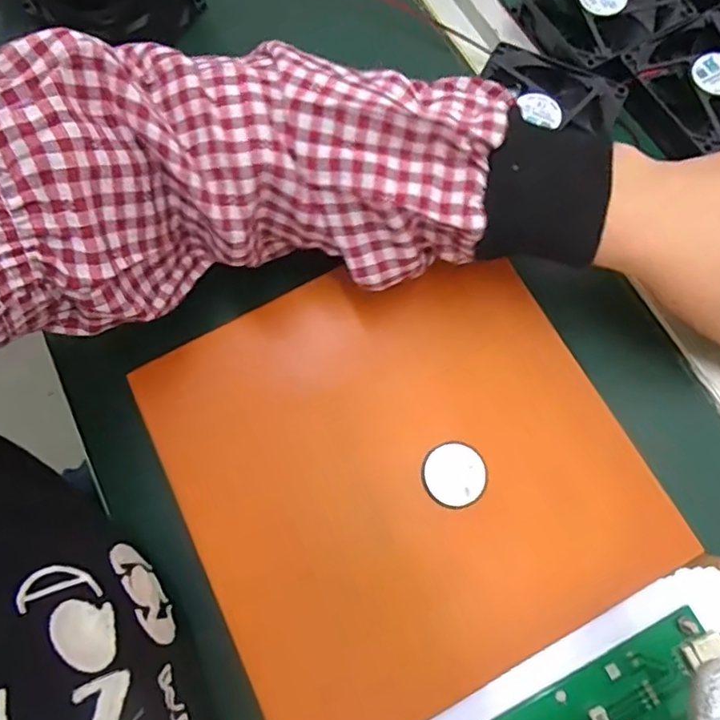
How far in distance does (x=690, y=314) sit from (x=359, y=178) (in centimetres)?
15.2

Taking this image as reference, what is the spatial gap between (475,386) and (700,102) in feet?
0.694

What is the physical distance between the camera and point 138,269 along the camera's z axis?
10.09 inches

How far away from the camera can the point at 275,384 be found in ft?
1.006

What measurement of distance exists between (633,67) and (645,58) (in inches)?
0.45

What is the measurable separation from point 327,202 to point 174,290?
8.7cm

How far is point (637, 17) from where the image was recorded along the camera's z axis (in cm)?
35.9

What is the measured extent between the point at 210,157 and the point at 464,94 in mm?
109

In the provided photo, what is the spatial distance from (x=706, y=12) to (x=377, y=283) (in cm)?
27.3

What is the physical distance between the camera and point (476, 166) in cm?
23.7

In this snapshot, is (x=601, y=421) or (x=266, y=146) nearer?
(x=266, y=146)

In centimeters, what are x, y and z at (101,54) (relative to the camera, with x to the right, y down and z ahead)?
(-9.3, -11.0, 21.2)

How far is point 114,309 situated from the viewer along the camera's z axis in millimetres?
244

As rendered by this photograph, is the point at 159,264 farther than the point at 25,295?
Yes

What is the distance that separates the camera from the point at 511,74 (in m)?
0.345

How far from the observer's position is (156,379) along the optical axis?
309mm

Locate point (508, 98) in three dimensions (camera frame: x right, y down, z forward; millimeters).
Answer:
(65, -115, 257)

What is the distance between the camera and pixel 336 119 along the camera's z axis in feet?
0.763

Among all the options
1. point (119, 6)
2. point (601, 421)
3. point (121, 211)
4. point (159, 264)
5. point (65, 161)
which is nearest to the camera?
point (65, 161)

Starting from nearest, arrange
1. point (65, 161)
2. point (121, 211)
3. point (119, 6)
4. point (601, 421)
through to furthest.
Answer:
point (65, 161) → point (121, 211) → point (601, 421) → point (119, 6)

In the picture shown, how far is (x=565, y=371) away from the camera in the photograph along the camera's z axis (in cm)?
30.4

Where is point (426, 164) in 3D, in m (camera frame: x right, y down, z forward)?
(0.026, -0.078, 0.236)
